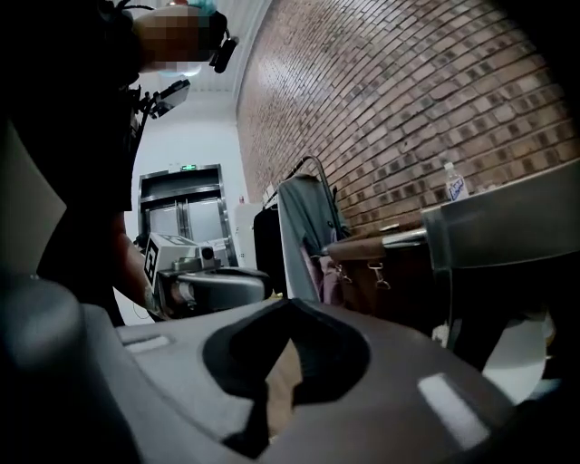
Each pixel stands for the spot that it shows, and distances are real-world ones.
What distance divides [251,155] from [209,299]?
9.040 feet

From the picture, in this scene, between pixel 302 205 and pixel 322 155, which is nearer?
pixel 302 205

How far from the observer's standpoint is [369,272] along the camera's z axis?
0.820 feet

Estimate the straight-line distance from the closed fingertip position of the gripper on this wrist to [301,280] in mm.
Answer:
403

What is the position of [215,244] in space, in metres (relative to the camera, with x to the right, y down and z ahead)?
(-1.677, 0.289, 2.771)

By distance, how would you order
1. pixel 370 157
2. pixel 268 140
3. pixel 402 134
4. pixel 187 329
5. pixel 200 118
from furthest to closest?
pixel 200 118 > pixel 268 140 > pixel 370 157 > pixel 402 134 > pixel 187 329

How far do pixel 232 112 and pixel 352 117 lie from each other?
440.4 cm

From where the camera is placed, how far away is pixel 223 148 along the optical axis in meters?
2.956

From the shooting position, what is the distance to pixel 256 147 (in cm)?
204.9

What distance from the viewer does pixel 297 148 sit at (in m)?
1.103

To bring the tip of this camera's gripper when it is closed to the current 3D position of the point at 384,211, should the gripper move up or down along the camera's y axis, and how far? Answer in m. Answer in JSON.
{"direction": "up", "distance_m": 0.147}

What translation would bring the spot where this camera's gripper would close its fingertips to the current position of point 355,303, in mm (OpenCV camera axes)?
(171, 132, 204)

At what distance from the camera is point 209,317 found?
63mm

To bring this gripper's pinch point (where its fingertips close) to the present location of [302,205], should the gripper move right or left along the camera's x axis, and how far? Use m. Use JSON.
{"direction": "right", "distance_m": 0.054}

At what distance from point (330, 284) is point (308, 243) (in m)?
0.189

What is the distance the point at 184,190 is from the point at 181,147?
3.996 feet

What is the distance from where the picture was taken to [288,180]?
0.598m

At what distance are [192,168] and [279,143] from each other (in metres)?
2.569

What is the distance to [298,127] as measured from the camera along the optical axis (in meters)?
1.020

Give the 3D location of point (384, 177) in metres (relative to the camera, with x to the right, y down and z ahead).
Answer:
(0.438, -0.255, 0.551)

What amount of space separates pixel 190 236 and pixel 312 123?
304.2cm

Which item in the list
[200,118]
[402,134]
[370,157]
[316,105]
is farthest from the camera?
[200,118]

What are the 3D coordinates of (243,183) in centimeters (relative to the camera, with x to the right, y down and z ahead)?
(-114.4, -112.3, 304.1)

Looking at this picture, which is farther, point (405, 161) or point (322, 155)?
point (322, 155)

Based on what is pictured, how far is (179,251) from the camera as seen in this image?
0.157 metres

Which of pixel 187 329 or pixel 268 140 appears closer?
pixel 187 329

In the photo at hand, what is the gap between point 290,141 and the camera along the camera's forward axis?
1.172m
